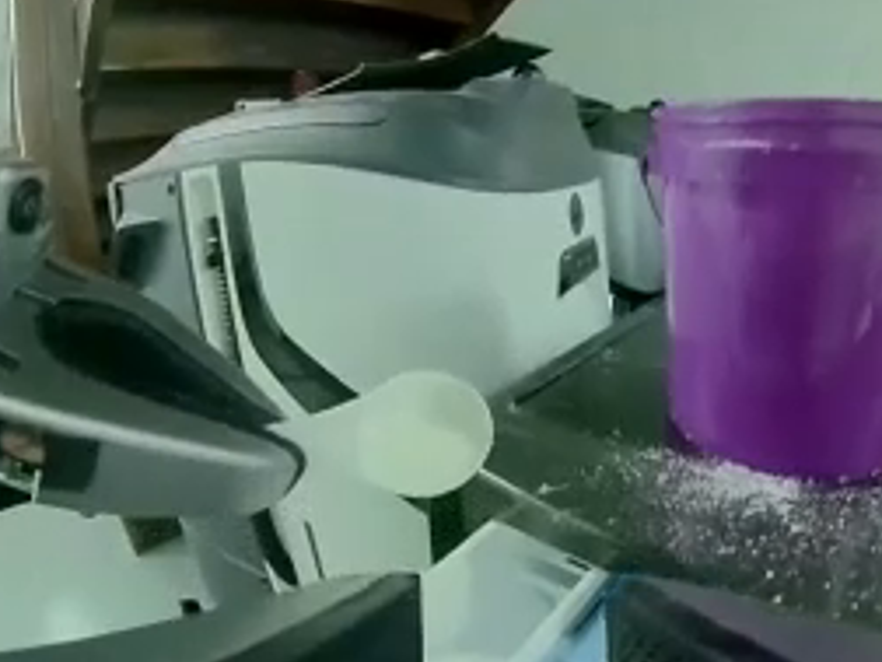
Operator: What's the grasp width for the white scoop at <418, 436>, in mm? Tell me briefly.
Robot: The breadth of the white scoop at <418, 436> is about 56 millimetres.
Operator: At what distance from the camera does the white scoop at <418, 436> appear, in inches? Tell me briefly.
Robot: Looking through the camera, the white scoop at <418, 436> is about 7.1 inches away.
